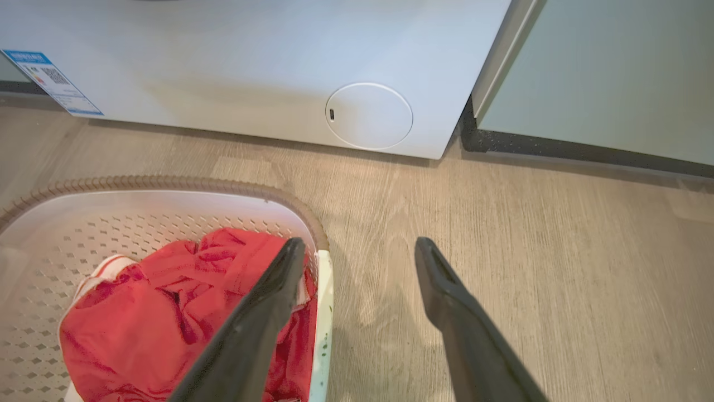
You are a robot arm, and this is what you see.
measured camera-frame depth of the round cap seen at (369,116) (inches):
13.7
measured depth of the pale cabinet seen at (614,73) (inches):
10.4
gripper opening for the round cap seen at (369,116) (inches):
4.3
